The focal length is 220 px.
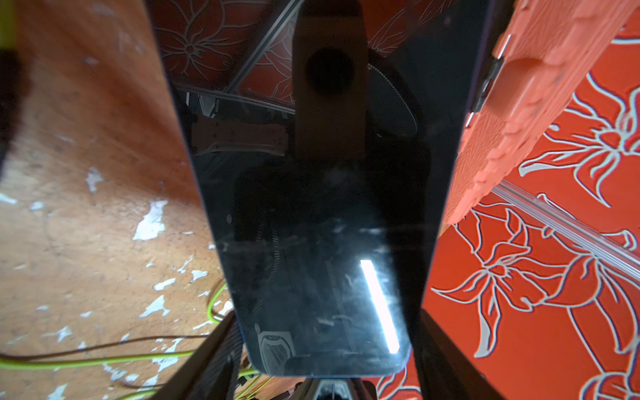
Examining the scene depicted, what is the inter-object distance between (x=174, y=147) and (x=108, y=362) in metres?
0.117

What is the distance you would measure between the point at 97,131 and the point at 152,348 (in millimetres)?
126

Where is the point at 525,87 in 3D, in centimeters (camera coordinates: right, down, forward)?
(11.2, -5.5, 12.5)

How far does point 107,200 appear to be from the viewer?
2.99 inches

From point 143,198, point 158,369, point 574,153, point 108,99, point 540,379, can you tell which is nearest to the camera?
point 108,99

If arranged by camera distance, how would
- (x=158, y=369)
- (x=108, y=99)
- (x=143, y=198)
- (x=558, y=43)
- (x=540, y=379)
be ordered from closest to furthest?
(x=108, y=99), (x=143, y=198), (x=558, y=43), (x=158, y=369), (x=540, y=379)

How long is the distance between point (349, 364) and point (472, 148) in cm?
15.1

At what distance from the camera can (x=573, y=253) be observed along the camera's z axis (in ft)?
1.862

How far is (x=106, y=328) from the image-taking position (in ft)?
0.342

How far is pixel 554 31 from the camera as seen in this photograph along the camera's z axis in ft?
0.359

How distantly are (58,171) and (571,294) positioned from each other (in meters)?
0.861

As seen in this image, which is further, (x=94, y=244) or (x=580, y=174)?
(x=580, y=174)

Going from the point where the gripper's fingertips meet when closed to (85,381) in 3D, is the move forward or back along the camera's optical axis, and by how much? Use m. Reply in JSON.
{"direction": "forward", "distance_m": 0.018}

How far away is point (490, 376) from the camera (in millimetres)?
540

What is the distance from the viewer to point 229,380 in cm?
8.5

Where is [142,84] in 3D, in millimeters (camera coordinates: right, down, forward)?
(-53, -30, 65)

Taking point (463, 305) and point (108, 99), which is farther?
point (463, 305)

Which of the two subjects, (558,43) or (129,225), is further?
(558,43)

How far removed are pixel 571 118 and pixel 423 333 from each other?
574 mm

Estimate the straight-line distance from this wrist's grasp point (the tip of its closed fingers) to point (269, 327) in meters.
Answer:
0.024

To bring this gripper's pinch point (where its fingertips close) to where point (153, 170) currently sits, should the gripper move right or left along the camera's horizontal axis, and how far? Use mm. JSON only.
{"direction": "left", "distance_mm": 61}

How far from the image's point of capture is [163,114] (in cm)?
7.3

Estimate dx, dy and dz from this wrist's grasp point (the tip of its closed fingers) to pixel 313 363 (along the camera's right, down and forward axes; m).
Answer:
(-0.005, 0.015, -0.003)

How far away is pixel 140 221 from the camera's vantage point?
0.087 metres

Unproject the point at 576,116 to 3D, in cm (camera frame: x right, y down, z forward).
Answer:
(46.5, -13.2, 41.1)

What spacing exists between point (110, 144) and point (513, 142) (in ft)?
0.729

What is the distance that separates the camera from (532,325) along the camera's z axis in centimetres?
54.8
